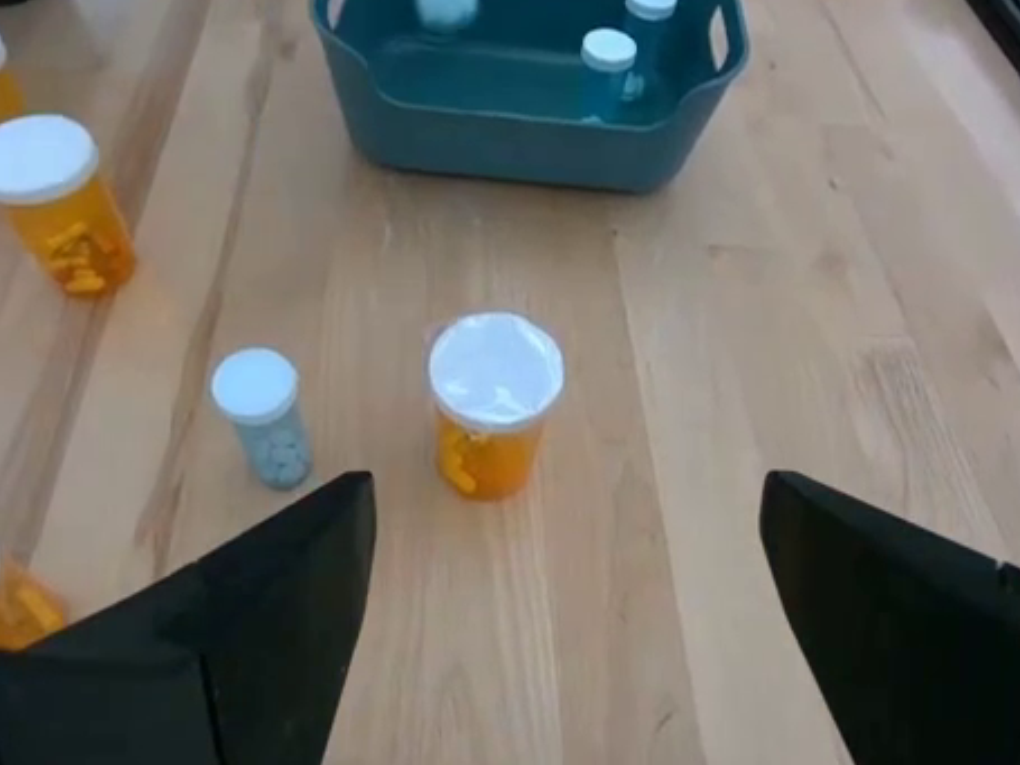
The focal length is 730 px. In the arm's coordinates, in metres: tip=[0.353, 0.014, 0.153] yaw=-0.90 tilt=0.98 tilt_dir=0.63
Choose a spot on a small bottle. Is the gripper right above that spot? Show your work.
Small bottle: pixel (256, 378)
Spot straight below the gripper: (501, 710)
Error right in the image: about -0.084 m
Error up in the image: about 0.087 m
Image right, in the arm's axes = (cos(yaw), sin(yaw)) = (cos(-0.90), sin(-0.90)) = (0.622, -0.783)
Image up, in the arm's axes = (-sin(yaw), cos(yaw)) = (0.783, 0.622)
Move = error right * image right + error up * image up = -0.084 * (0.622, -0.783) + 0.087 * (0.783, 0.622) = (0.016, 0.120) m
Goal = tip + move = (0.353, 0.014) + (0.016, 0.120) = (0.369, 0.134) m
Distance to move = sqrt(0.016^2 + 0.120^2) = 0.121 m
Lined up (within 0.02 m)? 0.121 >= 0.02, so no
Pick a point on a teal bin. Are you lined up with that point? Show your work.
Teal bin: pixel (451, 111)
Spot straight below the gripper: (501, 710)
Error right in the image: about -0.026 m
Error up in the image: about 0.245 m
Image right, in the arm's axes = (cos(yaw), sin(yaw)) = (cos(-0.90), sin(-0.90)) = (0.622, -0.783)
Image up, in the arm's axes = (-sin(yaw), cos(yaw)) = (0.783, 0.622)
Move = error right * image right + error up * image up = -0.026 * (0.622, -0.783) + 0.245 * (0.783, 0.622) = (0.176, 0.173) m
Goal = tip + move = (0.353, 0.014) + (0.176, 0.173) = (0.529, 0.187) m
Distance to move = sqrt(0.176^2 + 0.173^2) = 0.247 m
Lined up (within 0.02 m)? 0.247 >= 0.02, so no
